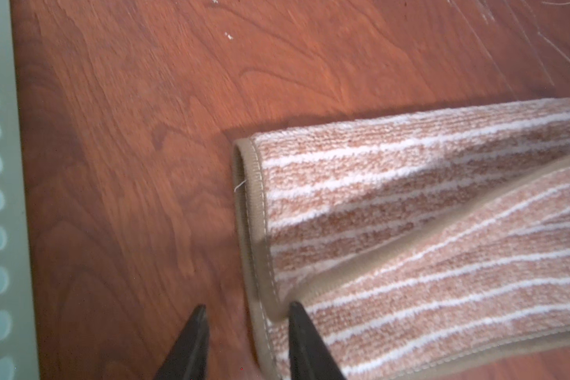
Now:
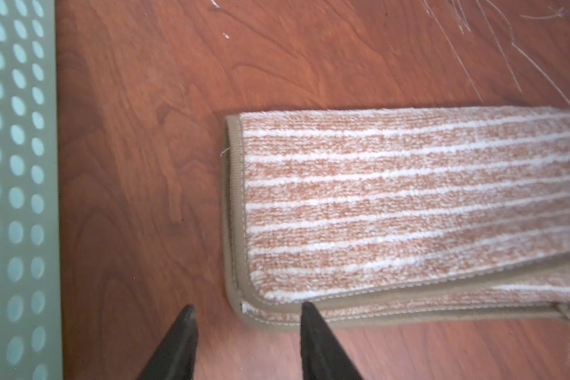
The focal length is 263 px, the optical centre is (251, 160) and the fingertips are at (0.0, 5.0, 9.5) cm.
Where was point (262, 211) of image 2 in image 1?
[290, 252]
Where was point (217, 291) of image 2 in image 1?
[246, 359]
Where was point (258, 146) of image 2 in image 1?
[282, 178]
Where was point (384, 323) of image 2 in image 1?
[447, 372]
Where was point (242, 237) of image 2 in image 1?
[269, 287]
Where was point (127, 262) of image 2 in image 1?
[129, 334]
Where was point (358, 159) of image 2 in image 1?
[397, 176]
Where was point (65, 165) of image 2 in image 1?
[36, 213]
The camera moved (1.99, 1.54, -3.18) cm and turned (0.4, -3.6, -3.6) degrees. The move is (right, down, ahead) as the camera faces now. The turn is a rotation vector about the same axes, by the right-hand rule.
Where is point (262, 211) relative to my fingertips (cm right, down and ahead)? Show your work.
Match in image 1: (290, 252)
Lens distortion: small
Without the rotation = (290, 252) rotated by (-0.4, 3.6, 3.6) degrees = (301, 258)
Parallax in y = 258 - 211 = 47 px
Pixels from centre = 258 - 160 = 98 px
Depth = (focal length * move down - pixels from centre * move ahead) / parallax = (263 * 1.54 - 98 * (-3.18)) / 47 = (405.02 - (-311.64)) / 47 = 716.66 / 47 = 15.2 cm
Right of the camera ≈ 0.6 cm
Down from the camera ≈ 2.7 cm
From the fingertips = (right, down, depth) - fingertips = (0.6, 2.7, 15.2) - (0.0, 5.0, 9.5) = (0.6, -2.3, 5.7) cm
Between the fingers? no
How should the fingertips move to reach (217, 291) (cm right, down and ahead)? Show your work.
Match in image 1: (246, 359)
Lens distortion: small
Without the rotation = (246, 359) rotated by (-0.4, 3.6, 3.6) degrees = (250, 362)
Parallax in y = 362 - 291 = 71 px
Pixels from centre = 362 - 160 = 202 px
Depth = (focal length * move down - pixels from centre * move ahead) / parallax = (263 * 1.54 - 202 * (-3.18)) / 71 = (405.02 - (-642.36)) / 71 = 1047.38 / 71 = 14.8 cm
Right of the camera ≈ -1.9 cm
Down from the camera ≈ 6.9 cm
From the fingertips = (right, down, depth) - fingertips = (-1.9, 6.9, 14.8) - (0.0, 5.0, 9.5) = (-1.9, 1.9, 5.3) cm
Between the fingers? no
